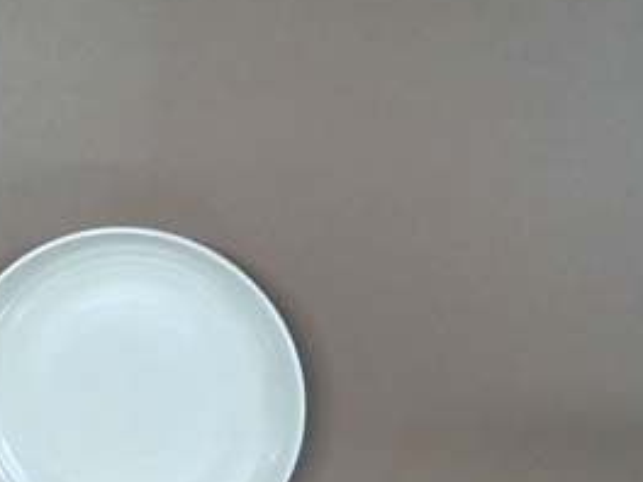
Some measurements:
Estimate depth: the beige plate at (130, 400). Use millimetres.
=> approximately 526 mm
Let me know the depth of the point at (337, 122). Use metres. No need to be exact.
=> approximately 0.53 m
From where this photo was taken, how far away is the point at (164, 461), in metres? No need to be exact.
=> approximately 0.53 m
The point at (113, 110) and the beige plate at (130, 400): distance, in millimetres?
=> approximately 162 mm
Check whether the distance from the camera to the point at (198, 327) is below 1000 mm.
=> yes
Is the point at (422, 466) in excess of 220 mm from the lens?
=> yes
